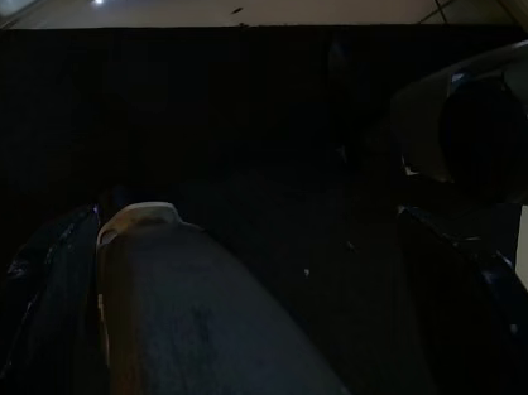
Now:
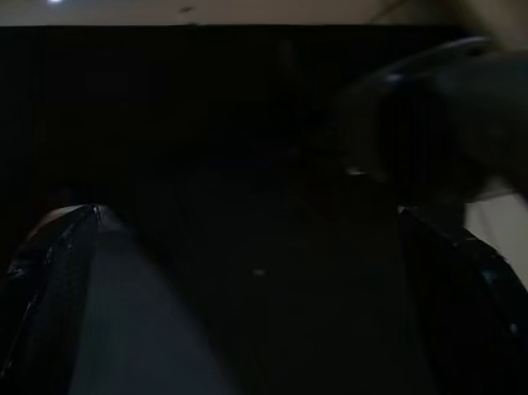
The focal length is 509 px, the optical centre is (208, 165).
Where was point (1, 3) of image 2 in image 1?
[60, 6]
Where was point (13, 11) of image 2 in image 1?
[71, 14]
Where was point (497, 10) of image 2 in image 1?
out of view
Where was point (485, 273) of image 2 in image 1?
on the gripper
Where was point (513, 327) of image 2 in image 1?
on the gripper
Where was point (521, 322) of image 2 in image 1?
on the gripper
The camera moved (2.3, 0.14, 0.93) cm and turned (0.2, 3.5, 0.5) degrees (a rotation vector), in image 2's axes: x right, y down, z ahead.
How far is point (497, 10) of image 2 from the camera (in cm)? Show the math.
In image 1: out of view, so can't triangulate
Depth by eye ~ 60.7 cm
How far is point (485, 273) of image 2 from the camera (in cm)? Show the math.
In image 1: it moves with the camera, so can't triangulate
Depth by eye ~ 7.8 cm
